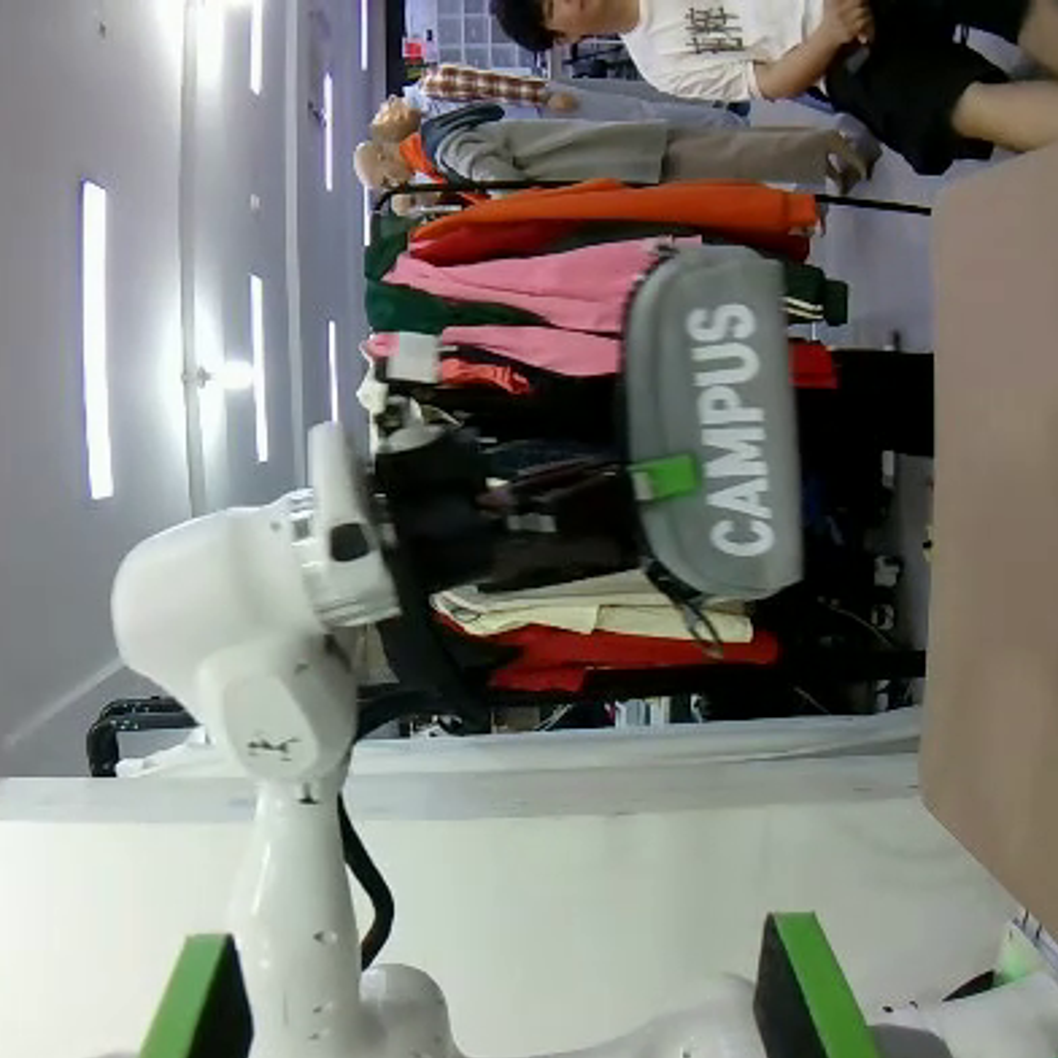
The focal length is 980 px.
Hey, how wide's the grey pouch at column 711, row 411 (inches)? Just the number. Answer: 3.9
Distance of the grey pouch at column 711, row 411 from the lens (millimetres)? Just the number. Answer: 536
